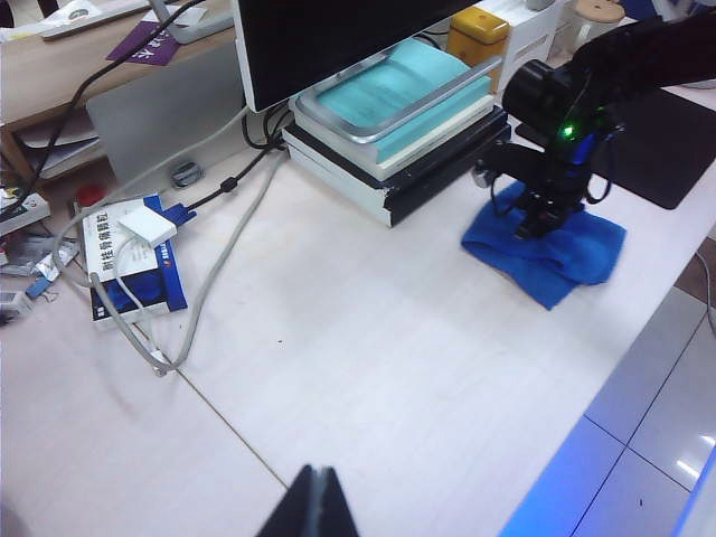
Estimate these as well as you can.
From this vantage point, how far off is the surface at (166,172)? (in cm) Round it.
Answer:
72
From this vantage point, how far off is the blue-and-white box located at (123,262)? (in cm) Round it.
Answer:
61
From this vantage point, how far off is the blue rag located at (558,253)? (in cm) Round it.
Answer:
64
